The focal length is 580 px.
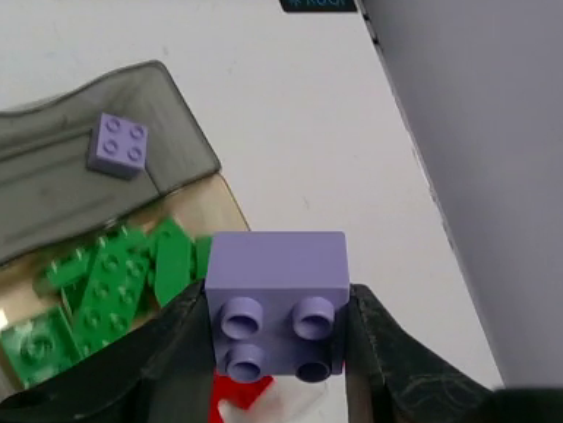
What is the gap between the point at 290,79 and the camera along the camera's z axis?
52.0 cm

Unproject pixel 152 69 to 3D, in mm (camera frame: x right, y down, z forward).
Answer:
(-79, -87, 360)

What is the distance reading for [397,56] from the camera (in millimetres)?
662

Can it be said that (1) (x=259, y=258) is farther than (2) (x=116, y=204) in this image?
No

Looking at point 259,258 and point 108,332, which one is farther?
point 108,332

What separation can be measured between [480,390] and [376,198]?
0.475 metres

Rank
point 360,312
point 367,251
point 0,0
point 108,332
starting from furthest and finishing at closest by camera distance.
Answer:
1. point 367,251
2. point 0,0
3. point 108,332
4. point 360,312

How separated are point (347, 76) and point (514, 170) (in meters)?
0.201

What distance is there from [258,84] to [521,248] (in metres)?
0.331

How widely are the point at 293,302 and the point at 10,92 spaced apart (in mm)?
308

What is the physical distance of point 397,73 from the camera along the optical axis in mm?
666

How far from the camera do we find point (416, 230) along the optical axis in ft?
1.865

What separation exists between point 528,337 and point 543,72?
0.282m

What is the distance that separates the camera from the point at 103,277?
0.323 meters

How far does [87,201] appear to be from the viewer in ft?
1.225

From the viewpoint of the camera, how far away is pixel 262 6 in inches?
20.65

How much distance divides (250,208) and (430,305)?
0.217 m

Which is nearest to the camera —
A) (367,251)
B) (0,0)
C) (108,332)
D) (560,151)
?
(108,332)

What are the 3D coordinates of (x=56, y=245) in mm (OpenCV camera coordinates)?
(-115, 17, 296)

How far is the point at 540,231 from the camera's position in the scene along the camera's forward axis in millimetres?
585

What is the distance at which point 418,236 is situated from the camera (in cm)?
56.9

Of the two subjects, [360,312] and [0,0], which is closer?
[360,312]

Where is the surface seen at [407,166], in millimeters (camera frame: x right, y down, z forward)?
(129, -46, 588)
